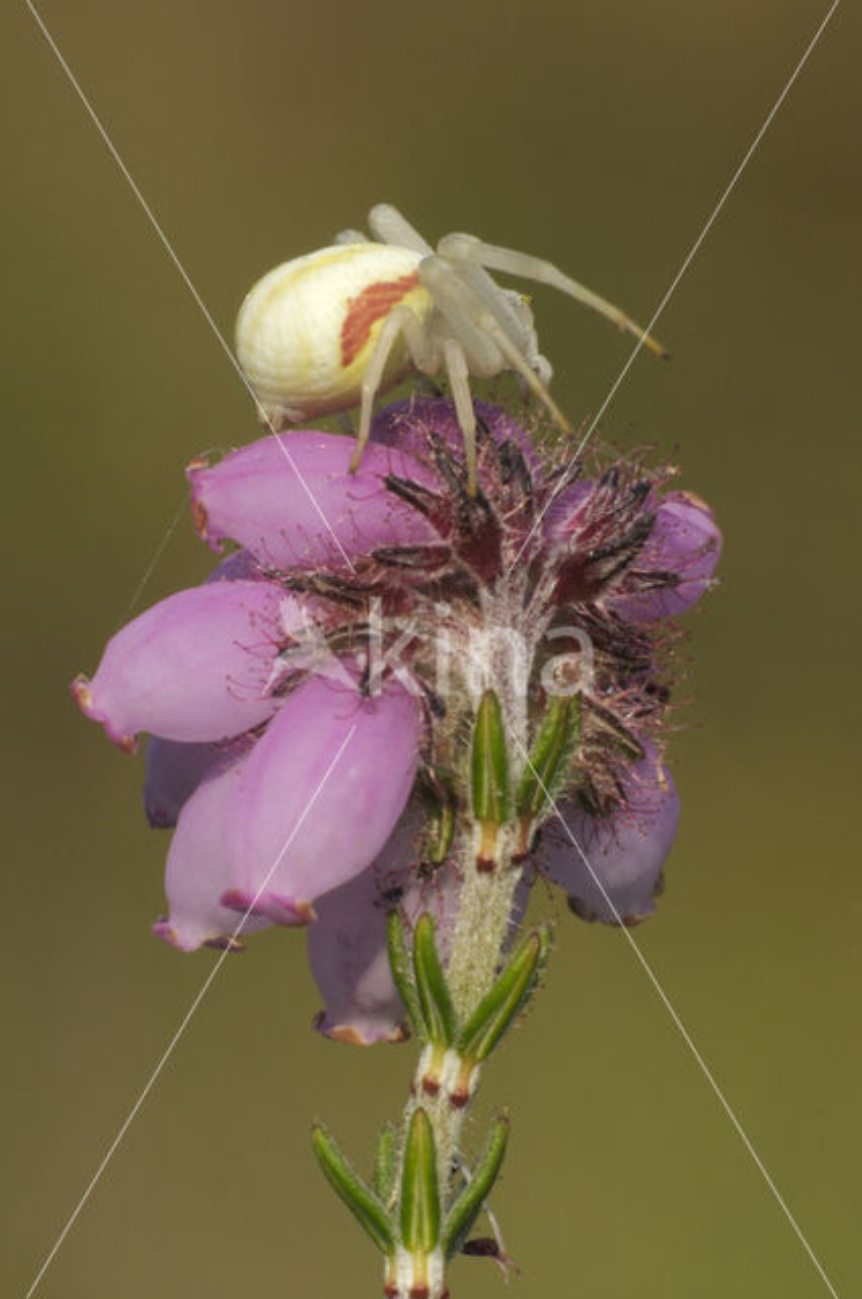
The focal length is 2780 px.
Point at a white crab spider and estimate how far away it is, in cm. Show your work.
Position in the image: (396, 325)
Endpoints: (238, 337), (627, 317)
Span in the image = √((627 - 238)² + (337 - 317)²) = 390 px
Real span ≈ 1.2 cm
Depth = focal length × real span / span in the image = 2780 × 1.2 / 390 = 8.6 cm
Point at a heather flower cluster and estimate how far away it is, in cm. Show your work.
Position in the image: (402, 691)
Endpoints: (159, 922), (664, 484)
Span in the image = √((664 - 159)² + (922 - 484)²) = 668 px
Real span ≈ 1.9 cm
Depth = focal length × real span / span in the image = 2780 × 1.9 / 668 = 7.9 cm
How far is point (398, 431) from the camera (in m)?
0.08
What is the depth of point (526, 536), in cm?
7.8
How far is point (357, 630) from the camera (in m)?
0.08
